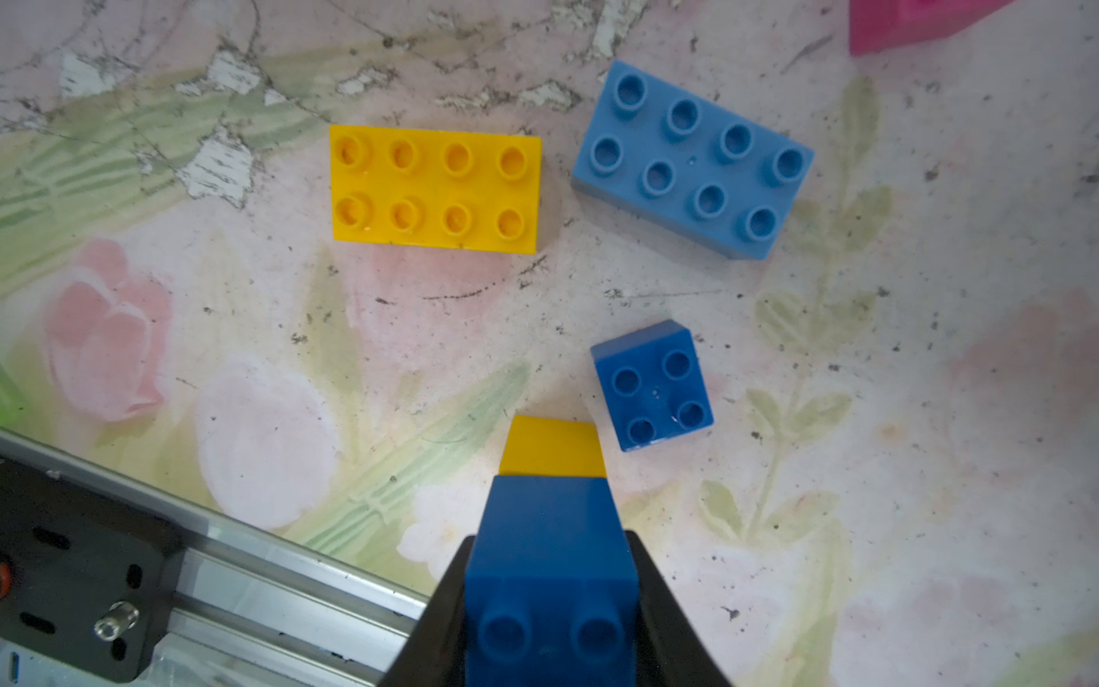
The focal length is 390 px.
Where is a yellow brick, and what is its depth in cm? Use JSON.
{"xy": [553, 449], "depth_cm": 12.2}
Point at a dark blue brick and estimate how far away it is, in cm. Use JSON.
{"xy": [550, 529], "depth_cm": 8.2}
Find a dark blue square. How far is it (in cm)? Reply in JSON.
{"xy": [654, 386], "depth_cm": 12.4}
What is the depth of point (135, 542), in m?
0.152
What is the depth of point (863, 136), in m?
0.126
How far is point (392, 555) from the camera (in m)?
0.161
